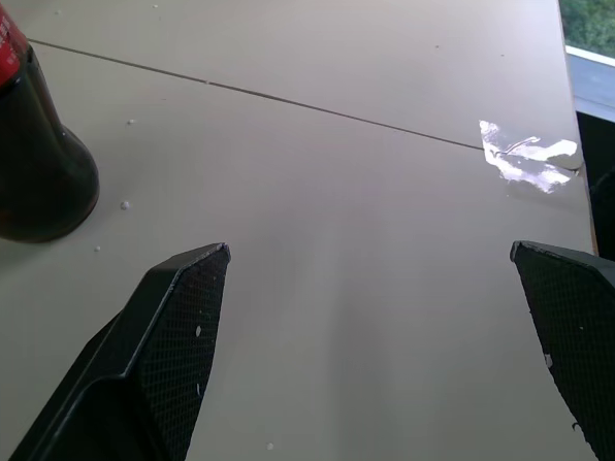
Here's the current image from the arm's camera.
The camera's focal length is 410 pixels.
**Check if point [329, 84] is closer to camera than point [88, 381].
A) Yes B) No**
B

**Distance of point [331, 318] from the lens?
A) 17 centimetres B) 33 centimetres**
A

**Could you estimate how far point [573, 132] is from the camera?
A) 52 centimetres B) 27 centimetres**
B

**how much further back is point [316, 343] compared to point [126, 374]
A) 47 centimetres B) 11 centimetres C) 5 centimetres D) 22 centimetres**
B

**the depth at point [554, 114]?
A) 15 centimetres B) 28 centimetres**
B

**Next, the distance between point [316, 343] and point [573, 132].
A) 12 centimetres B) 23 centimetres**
B

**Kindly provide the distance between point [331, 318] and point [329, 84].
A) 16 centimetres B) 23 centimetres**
A

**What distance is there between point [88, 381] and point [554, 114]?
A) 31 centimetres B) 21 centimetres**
A

